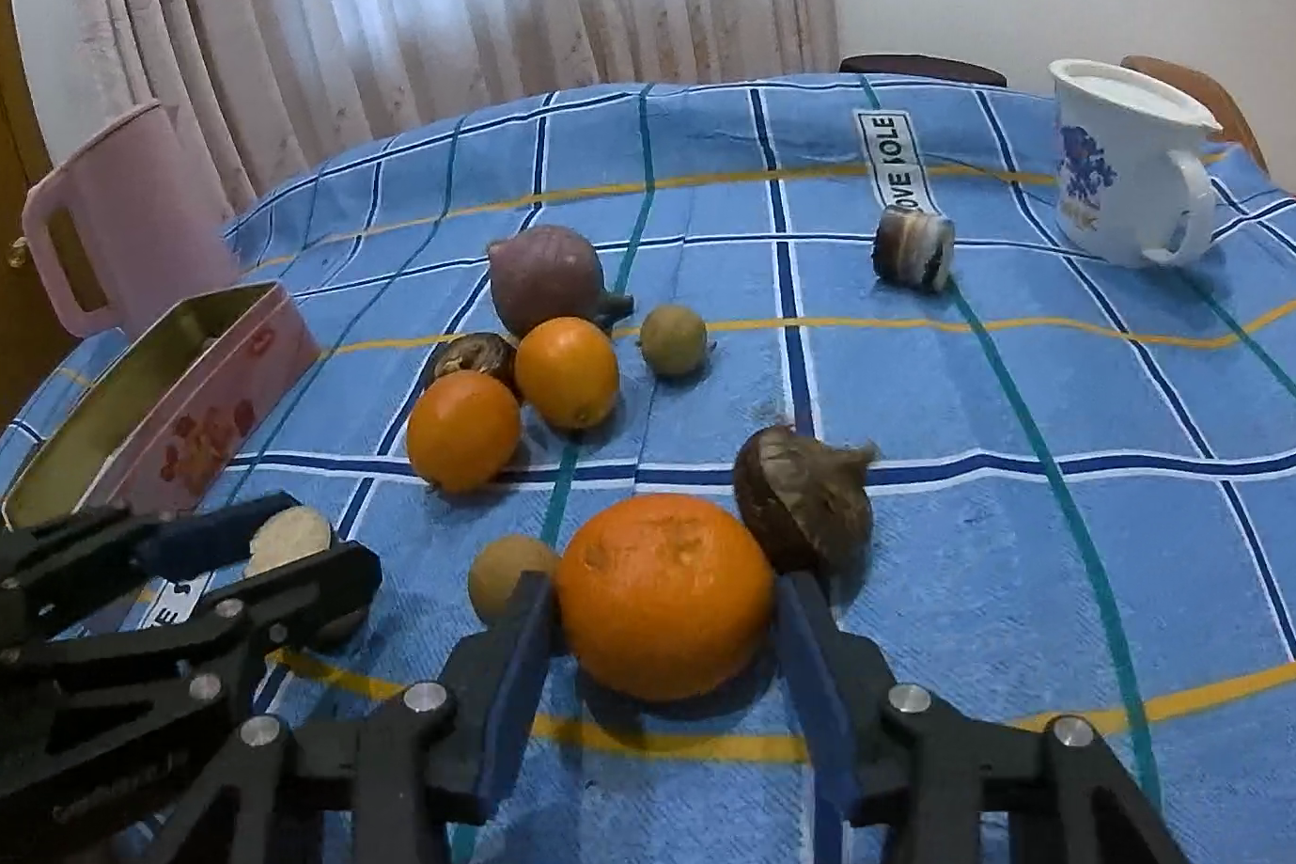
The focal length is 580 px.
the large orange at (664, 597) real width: 4.4 centimeters.
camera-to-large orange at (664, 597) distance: 10.5 centimeters.
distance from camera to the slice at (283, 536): 14.0 centimeters.
